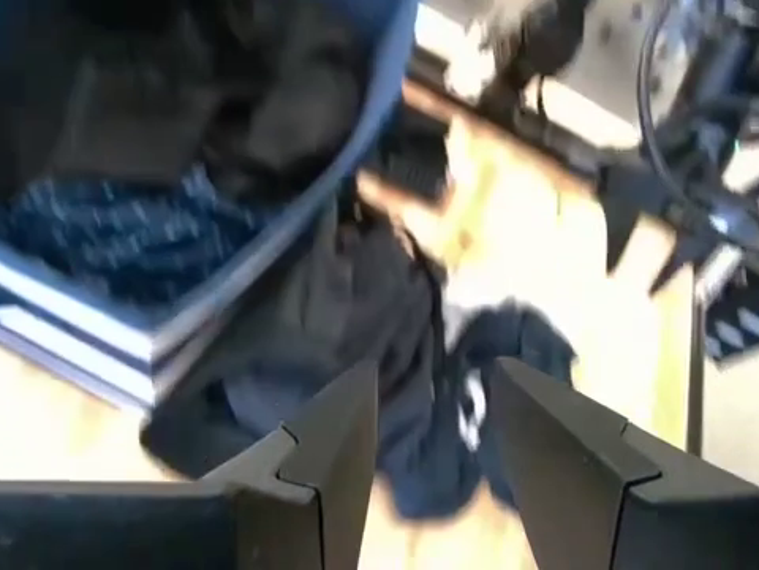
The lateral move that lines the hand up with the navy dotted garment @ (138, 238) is 0.15 m left.
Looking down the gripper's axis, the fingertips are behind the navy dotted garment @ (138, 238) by 0.19 m.
